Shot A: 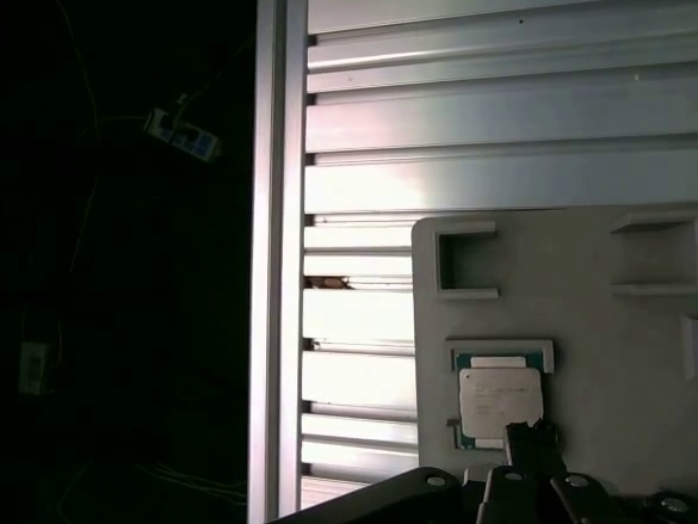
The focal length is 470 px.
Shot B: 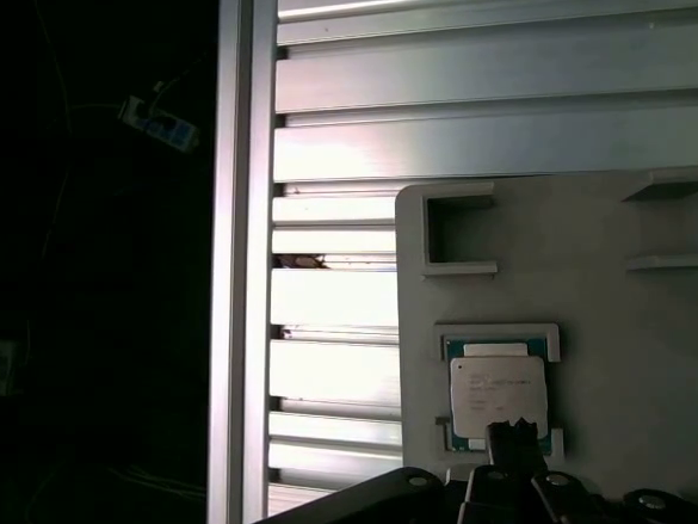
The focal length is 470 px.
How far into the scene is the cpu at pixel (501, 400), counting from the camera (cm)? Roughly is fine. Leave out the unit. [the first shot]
24
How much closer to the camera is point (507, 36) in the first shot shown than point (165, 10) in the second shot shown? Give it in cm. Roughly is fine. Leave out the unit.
108
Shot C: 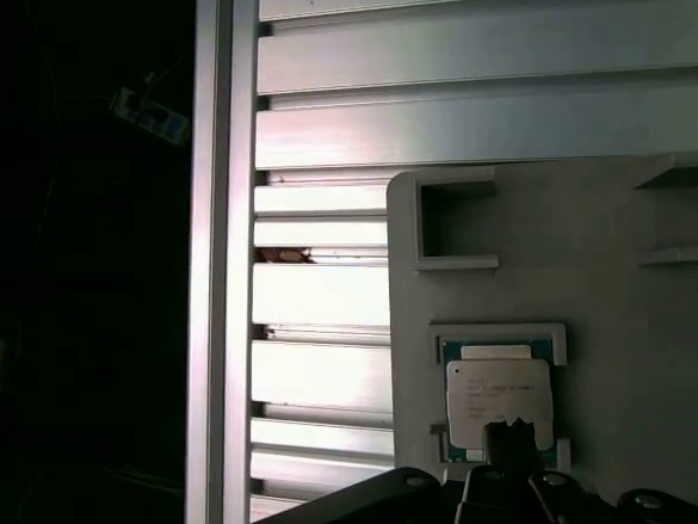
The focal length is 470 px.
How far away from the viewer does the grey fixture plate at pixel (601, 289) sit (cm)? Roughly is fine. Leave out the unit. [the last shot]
19
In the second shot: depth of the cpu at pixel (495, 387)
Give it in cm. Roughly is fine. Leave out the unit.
21
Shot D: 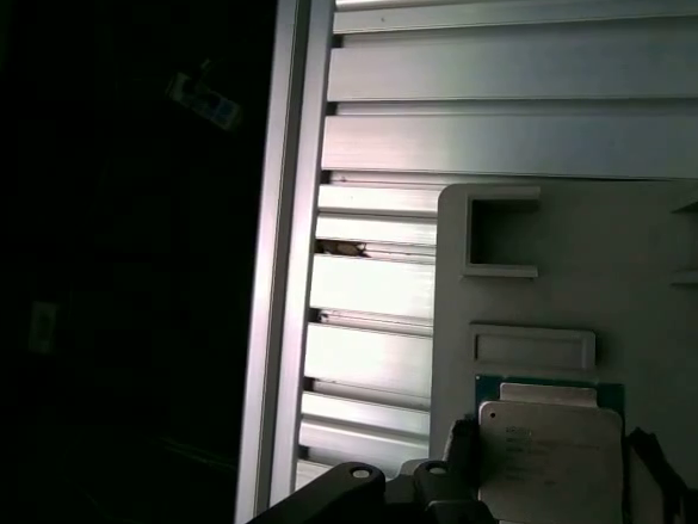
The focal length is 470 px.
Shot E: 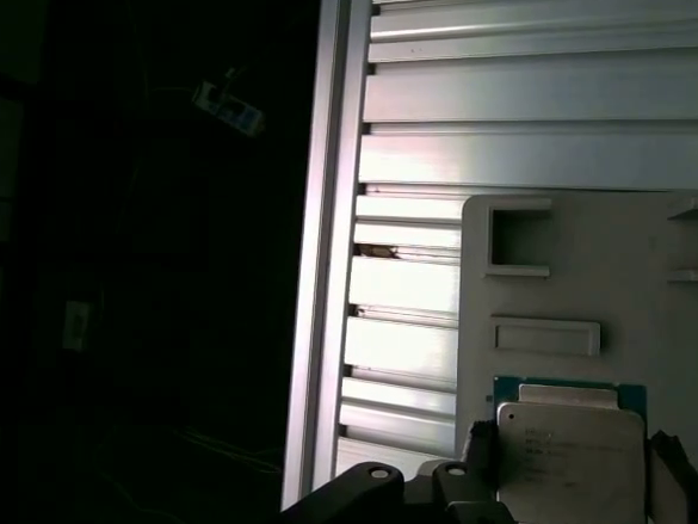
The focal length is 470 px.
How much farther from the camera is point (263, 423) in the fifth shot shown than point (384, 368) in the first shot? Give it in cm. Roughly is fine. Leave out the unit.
91
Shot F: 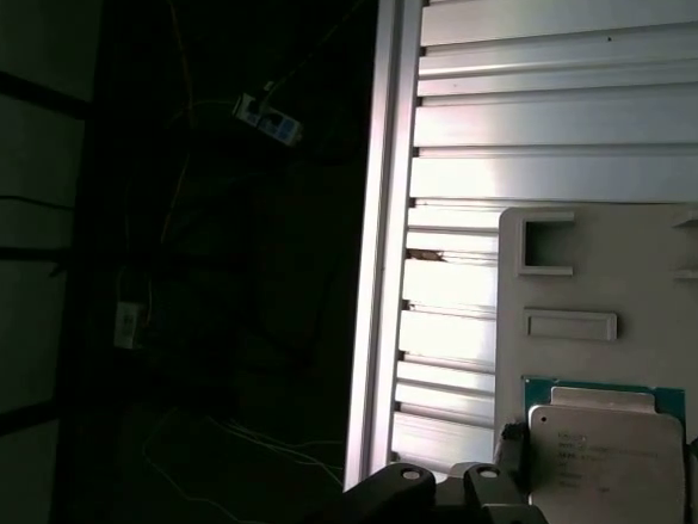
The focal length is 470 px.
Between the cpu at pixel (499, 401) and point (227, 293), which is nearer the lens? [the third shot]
cpu at pixel (499, 401)
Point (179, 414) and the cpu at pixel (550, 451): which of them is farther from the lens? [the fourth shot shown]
point (179, 414)
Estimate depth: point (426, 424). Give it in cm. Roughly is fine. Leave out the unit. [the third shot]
21
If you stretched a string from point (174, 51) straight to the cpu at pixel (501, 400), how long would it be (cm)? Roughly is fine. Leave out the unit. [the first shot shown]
148
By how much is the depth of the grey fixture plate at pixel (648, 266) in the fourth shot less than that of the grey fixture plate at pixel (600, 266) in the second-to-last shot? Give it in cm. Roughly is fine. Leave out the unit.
4
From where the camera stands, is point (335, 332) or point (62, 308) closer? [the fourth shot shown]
point (335, 332)
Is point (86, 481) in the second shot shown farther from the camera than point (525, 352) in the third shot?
Yes.
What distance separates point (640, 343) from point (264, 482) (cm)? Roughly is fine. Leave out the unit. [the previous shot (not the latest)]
114
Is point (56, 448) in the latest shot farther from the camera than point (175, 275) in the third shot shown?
Yes.
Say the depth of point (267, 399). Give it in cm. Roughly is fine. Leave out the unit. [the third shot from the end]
25
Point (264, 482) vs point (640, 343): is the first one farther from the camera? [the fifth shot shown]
Yes.
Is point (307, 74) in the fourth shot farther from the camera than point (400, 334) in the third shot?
Yes.
